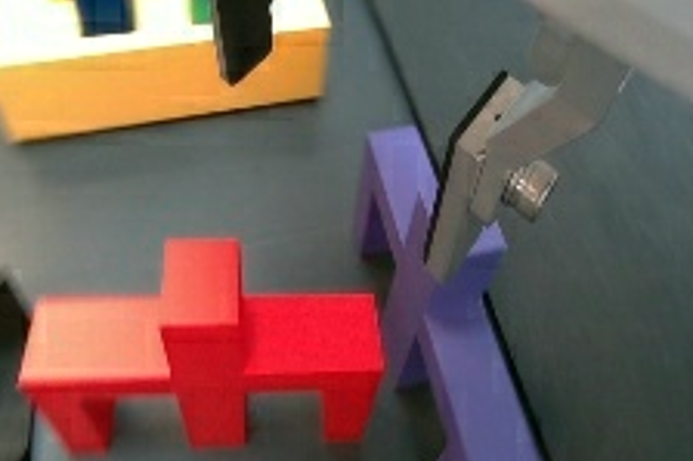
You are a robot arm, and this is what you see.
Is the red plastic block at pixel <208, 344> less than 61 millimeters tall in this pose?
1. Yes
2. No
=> 2. No
